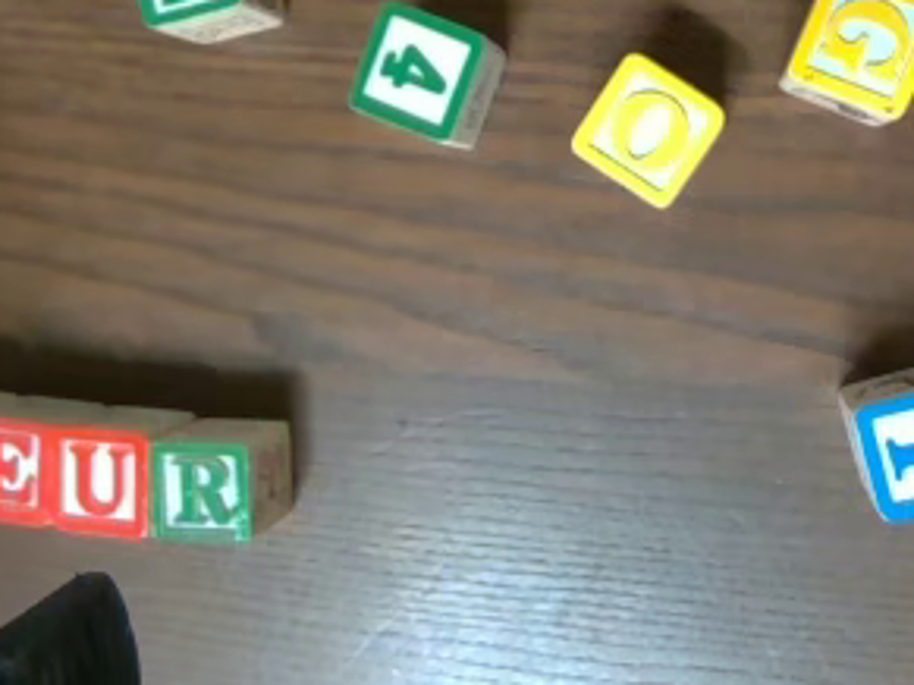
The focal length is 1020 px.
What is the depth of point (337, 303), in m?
0.30
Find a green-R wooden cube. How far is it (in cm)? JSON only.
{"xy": [428, 80], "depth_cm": 26.6}
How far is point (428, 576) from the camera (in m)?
0.31
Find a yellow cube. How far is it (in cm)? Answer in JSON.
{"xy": [651, 127], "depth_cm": 25.7}
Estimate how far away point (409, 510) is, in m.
0.30
